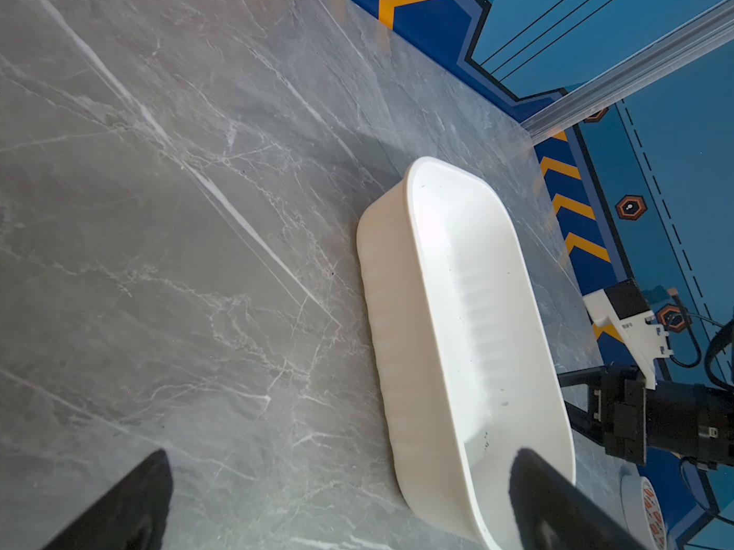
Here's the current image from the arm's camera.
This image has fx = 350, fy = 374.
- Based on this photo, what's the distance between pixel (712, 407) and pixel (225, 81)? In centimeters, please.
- 44.7 cm
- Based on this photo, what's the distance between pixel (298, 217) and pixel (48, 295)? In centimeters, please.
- 14.0 cm
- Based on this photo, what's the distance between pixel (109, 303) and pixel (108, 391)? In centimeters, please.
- 3.6 cm
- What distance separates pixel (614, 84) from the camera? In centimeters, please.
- 68.2 cm
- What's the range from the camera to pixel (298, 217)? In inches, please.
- 9.4 in
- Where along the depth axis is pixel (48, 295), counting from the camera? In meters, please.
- 0.136 m
